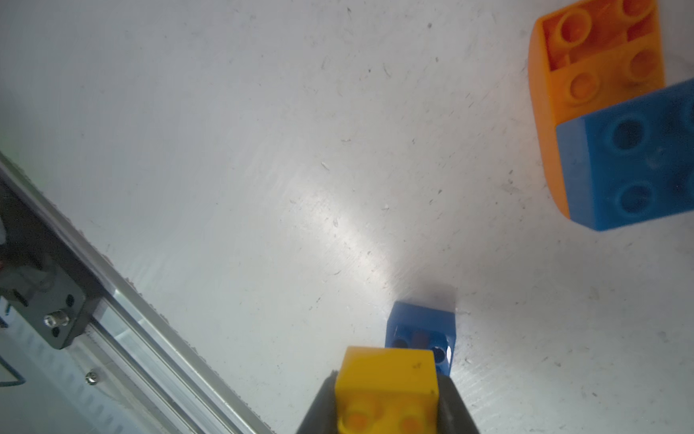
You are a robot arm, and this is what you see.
Input: Is the surface at (x=59, y=374) nearer to the point the photo was taken from than the loose blue brick @ (x=421, y=337)?
Output: No.
Input: Compute the depth of the surface at (x=381, y=123) in camera coordinates. Round it. Write numbers in words.
Output: Twelve centimetres.
Input: The surface at (x=596, y=302) is less than 7.6 centimetres from camera, true?
Output: No.
Input: Can you tell if the surface at (x=156, y=285) is closer to the camera than the surface at (x=371, y=24)?
Output: No.
Input: What distance separates the surface at (x=67, y=152) from the camera? Round it. Write numbers in words.
Output: Eighteen centimetres.
Input: Depth estimate for the surface at (x=67, y=122), please. Round it. Write numbers in words.
Output: Eighteen centimetres.
Input: The surface at (x=371, y=24) and the loose blue brick @ (x=421, y=337): distance? Round it. Write numbers in words.
Output: Thirteen centimetres.
